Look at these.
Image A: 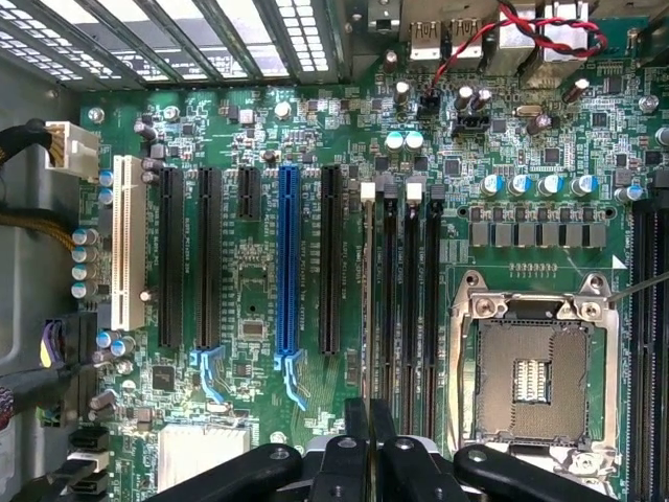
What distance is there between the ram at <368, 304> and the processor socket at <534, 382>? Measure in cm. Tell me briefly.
Somewhere around 8.7 cm.
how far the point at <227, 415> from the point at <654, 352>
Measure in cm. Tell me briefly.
That's roughly 20.7 cm.
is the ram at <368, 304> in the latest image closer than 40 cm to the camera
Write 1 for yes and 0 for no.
1
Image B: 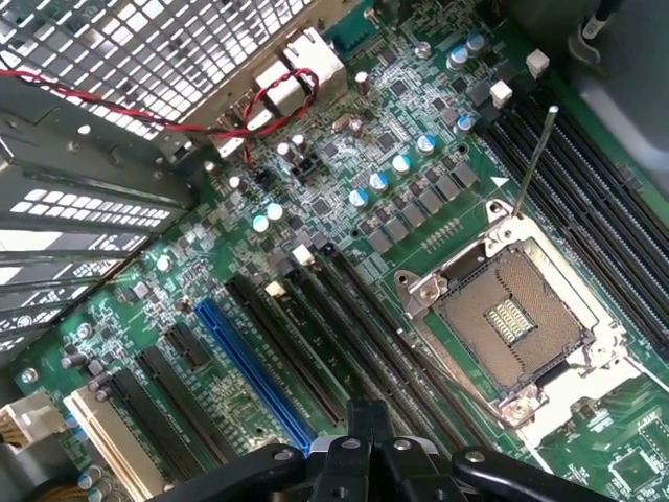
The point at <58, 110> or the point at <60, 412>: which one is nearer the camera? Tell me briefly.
The point at <58, 110> is nearer the lens.
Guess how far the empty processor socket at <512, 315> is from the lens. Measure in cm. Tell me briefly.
20.1 cm.
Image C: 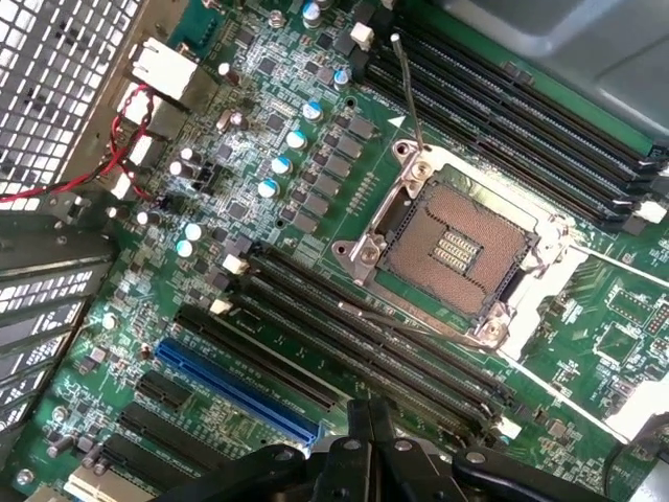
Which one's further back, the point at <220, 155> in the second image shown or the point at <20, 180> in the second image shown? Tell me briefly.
That would be the point at <220, 155> in the second image shown.
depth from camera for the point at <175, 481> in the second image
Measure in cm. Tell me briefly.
Maybe 20.9 cm.
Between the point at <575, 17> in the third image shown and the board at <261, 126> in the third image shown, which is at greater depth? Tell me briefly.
The board at <261, 126> in the third image shown is the more distant one.
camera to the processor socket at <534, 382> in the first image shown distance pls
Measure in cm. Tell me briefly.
Around 19.3 cm.
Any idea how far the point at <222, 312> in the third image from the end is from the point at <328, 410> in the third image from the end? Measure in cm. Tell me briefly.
That's roughly 7.3 cm.
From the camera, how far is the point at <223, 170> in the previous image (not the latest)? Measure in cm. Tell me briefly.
Depth: 21.4 cm.
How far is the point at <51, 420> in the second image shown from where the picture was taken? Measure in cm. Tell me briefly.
I'd say 21.6 cm.
